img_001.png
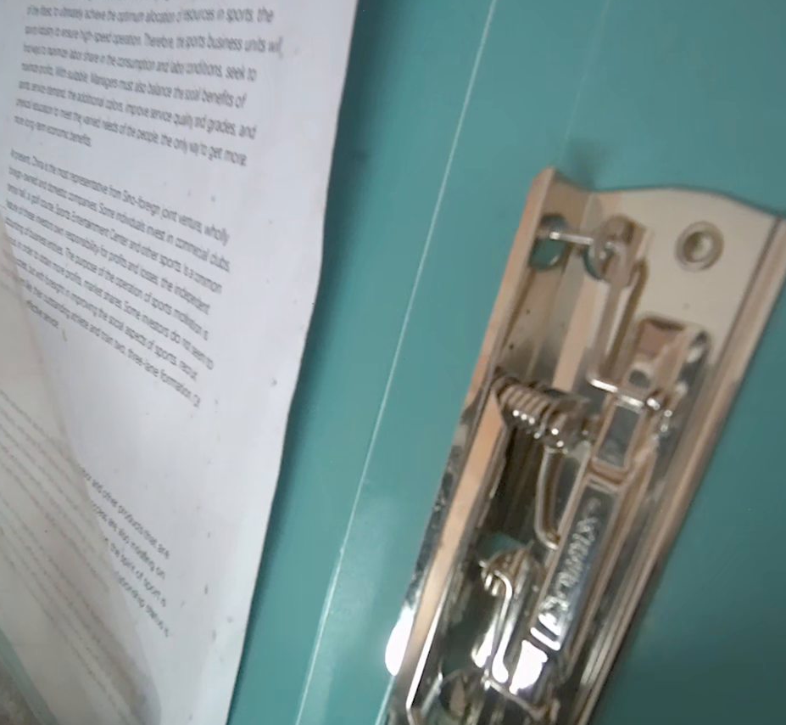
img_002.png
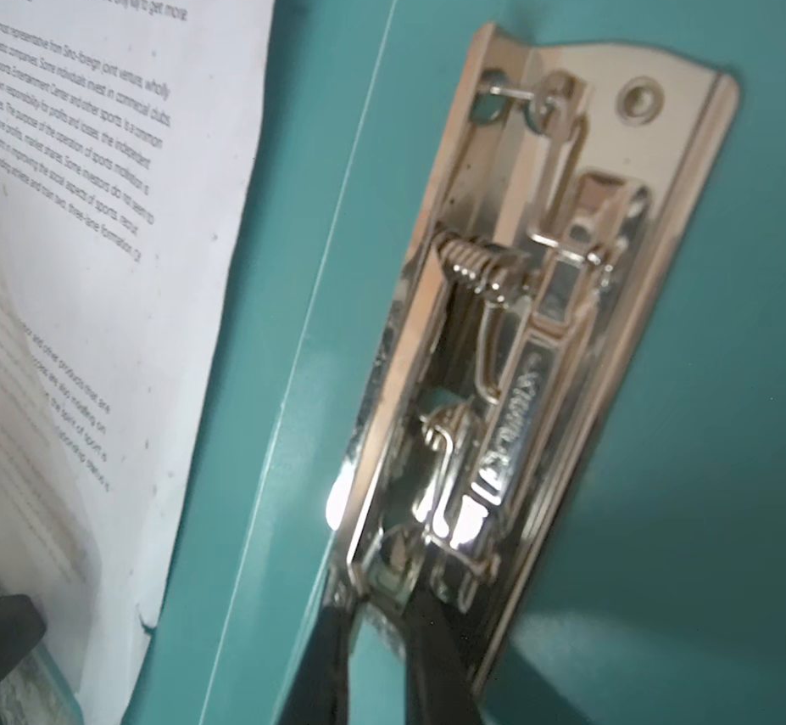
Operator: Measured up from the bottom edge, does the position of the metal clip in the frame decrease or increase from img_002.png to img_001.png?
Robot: decrease
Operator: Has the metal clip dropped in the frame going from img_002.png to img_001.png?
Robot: yes
